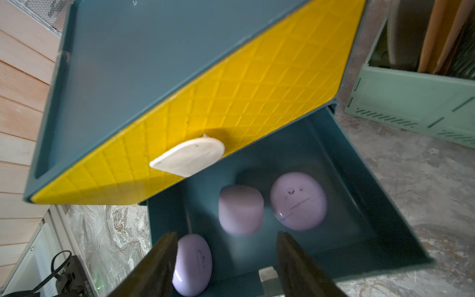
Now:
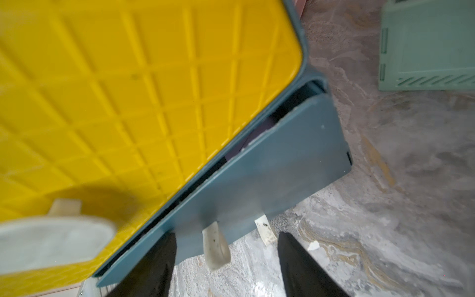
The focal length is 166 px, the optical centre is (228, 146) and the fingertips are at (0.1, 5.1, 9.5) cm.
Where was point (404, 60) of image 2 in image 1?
[363, 99]
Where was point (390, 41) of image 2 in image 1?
[360, 85]
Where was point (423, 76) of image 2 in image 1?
[369, 111]
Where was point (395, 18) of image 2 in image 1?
[366, 74]
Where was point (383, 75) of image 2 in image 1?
[349, 103]
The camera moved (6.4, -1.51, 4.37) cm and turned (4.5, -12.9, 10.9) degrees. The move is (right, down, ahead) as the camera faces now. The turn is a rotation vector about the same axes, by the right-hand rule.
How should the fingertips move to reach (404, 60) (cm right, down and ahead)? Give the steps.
Same point in image 1: (363, 99)
Lens distortion: small, but non-square pixels can throw off triangulation
Depth by eye ~ 12.4 cm
Right of the camera ~ 13.2 cm
Down from the camera ~ -6.0 cm
Offset = (right, down, depth) - fingertips = (13.2, -6.0, 12.4) - (0.1, 5.1, 9.5) = (13.1, -11.1, 2.9) cm
Would the fingertips close on that exact spot? no
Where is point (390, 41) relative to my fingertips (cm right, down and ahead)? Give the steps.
Same point in image 1: (360, 85)
Lens distortion: small, but non-square pixels can throw off triangulation
Depth by eye ~ 11.4 cm
Right of the camera ~ 11.2 cm
Down from the camera ~ -6.8 cm
Offset = (right, down, depth) - fingertips = (11.2, -6.8, 11.4) - (0.1, 5.1, 9.5) = (11.1, -11.9, 1.9) cm
Would the fingertips close on that exact spot? no
